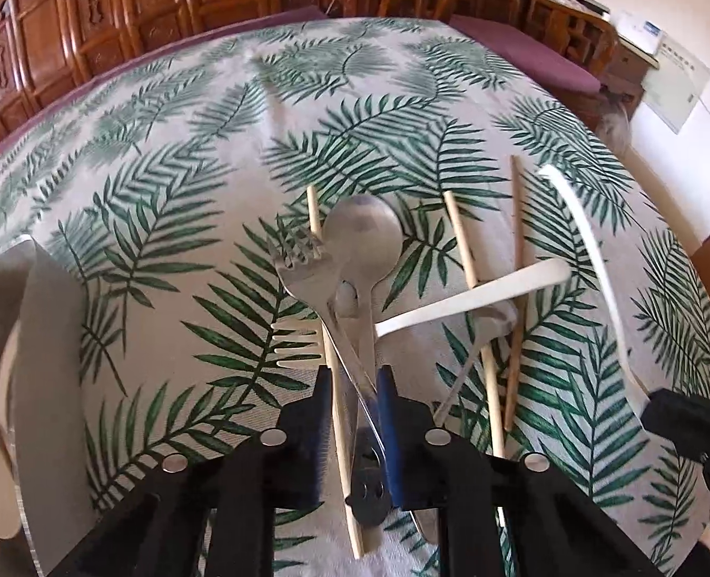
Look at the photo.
[request] i need the depth for pixel [395, 172]
[reply] 8.3 inches
[request] how far away is pixel [395, 172] from pixel [474, 75]
[reply] 9.3 inches
[request] Which is farther away in this picture, pixel [483, 351] or pixel [483, 31]?
[reply] pixel [483, 31]
[request] For this photo, is pixel [445, 279] or pixel [483, 428] closer to the camera?
[reply] pixel [483, 428]
[request] Depth to pixel [474, 75], please.
[reply] 12.3 inches
